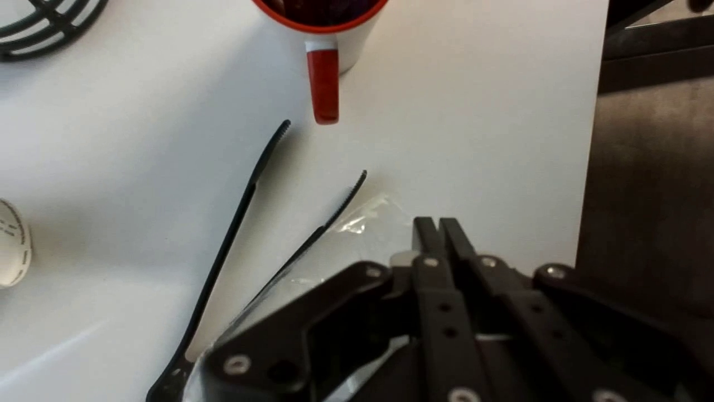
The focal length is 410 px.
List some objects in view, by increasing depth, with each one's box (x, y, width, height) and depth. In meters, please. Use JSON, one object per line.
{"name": "white and red mug", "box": [253, 0, 135, 125], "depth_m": 0.215}
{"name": "black wire rack", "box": [0, 0, 108, 62], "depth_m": 0.280}
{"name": "white cup", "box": [0, 199, 32, 90], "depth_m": 0.281}
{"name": "clear plastic bag", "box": [183, 194, 229, 208], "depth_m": 0.323}

